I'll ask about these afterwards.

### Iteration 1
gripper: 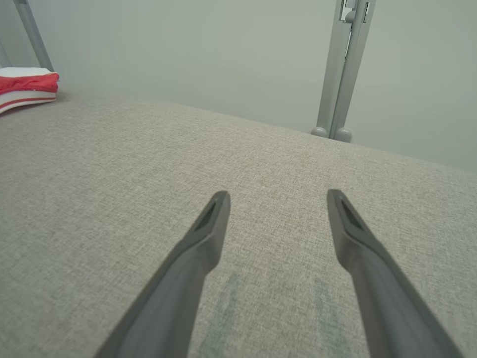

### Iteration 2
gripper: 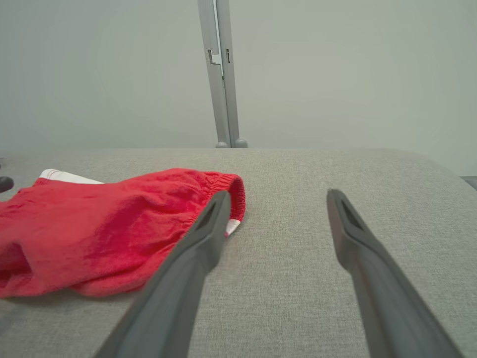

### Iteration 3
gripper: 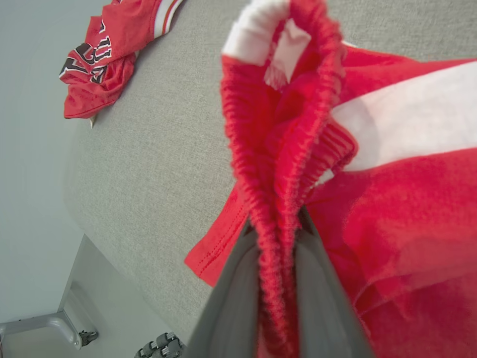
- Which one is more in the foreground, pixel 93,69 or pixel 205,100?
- pixel 205,100
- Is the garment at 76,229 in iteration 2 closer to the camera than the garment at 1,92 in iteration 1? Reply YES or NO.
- YES
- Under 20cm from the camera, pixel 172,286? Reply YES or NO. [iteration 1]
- YES
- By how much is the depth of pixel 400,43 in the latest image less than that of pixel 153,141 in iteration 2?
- 64.7cm
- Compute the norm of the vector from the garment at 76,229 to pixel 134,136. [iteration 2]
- roughly 62.6cm
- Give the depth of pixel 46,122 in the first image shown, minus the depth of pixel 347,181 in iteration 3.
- 16.9cm
